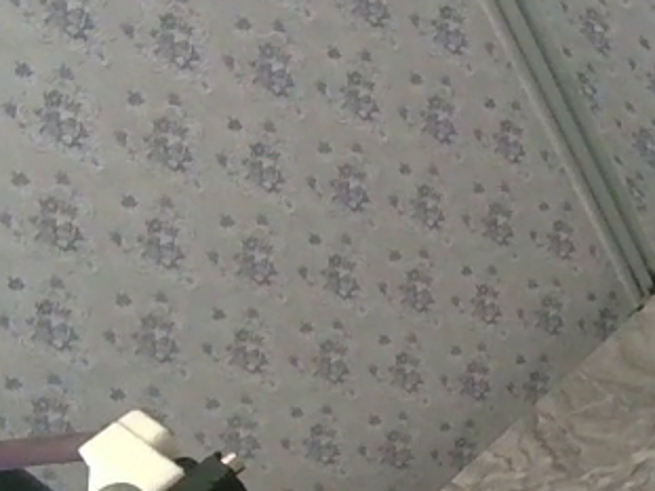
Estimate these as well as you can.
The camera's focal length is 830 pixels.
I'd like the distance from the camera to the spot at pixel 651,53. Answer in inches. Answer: 28.6 inches
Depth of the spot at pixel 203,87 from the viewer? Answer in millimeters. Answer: 760 millimeters
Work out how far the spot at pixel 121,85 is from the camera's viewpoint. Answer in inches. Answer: 29.0 inches
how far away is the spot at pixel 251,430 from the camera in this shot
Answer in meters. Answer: 0.810 meters
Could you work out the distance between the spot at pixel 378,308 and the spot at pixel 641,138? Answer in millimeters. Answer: 316 millimeters
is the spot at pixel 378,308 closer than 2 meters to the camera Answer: Yes
